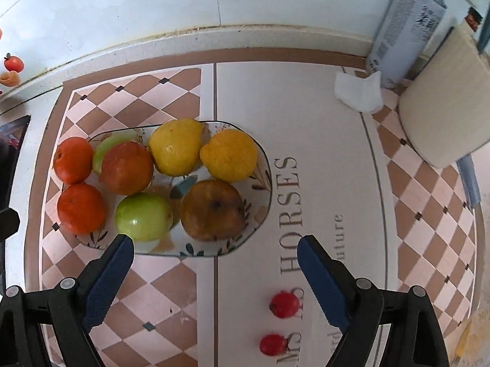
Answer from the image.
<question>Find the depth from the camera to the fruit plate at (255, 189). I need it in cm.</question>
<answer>The camera is 24.5 centimeters from the fruit plate at (255, 189).</answer>
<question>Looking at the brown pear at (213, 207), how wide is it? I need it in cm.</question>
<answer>Just about 5.8 centimeters.</answer>
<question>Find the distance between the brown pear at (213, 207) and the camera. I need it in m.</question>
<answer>0.188 meters from the camera.</answer>
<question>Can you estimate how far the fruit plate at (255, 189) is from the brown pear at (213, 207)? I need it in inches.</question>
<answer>Somewhere around 2.9 inches.</answer>
